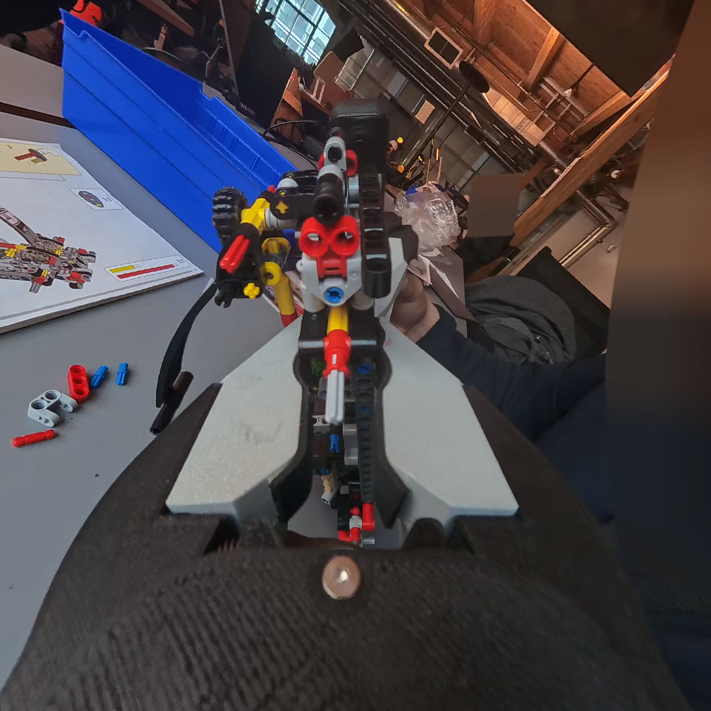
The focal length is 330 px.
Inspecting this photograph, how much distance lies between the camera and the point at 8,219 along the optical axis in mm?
233

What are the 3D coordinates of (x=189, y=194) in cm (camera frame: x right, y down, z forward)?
(-19.3, -18.7, 36.7)

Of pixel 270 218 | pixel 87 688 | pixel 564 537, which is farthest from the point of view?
pixel 270 218

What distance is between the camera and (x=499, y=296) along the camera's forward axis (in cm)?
109.3

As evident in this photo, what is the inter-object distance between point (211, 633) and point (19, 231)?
0.325 m

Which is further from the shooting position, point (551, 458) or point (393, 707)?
point (551, 458)

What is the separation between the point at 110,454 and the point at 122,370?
5.8 cm

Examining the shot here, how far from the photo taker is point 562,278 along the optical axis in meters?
1.158

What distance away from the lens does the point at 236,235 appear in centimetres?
10.0

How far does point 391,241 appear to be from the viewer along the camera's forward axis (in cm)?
25.0

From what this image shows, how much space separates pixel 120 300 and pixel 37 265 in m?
0.053

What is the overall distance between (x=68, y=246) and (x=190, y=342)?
0.392 feet

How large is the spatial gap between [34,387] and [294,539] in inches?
6.91

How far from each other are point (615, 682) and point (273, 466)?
0.060 m

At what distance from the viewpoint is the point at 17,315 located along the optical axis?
19.1 cm

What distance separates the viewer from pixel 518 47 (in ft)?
16.080

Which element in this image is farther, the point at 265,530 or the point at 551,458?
the point at 551,458

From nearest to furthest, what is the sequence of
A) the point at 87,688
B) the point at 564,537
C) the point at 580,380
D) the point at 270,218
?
the point at 87,688
the point at 564,537
the point at 270,218
the point at 580,380

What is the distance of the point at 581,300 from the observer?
1.180 m

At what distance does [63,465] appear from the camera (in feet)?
0.535

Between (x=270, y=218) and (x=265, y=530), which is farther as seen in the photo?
(x=270, y=218)

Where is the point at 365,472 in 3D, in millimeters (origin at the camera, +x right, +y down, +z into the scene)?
(4, 48, 136)

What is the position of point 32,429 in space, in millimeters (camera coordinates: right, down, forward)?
(-168, 38, 164)
